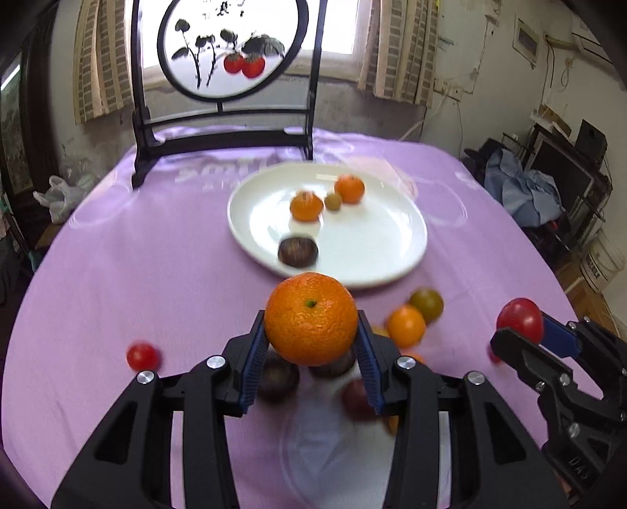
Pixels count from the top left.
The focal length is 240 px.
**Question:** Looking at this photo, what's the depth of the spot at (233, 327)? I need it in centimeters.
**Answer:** 20.8 centimeters.

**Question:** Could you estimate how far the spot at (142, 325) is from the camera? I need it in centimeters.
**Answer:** 19.1 centimeters from the camera.

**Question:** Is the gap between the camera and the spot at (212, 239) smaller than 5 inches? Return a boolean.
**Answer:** false

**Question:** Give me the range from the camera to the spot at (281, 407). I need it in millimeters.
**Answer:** Around 164 millimeters.

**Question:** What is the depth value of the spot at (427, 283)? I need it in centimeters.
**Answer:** 26.7 centimeters or so.

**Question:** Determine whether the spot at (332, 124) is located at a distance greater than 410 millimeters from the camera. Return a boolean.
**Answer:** true

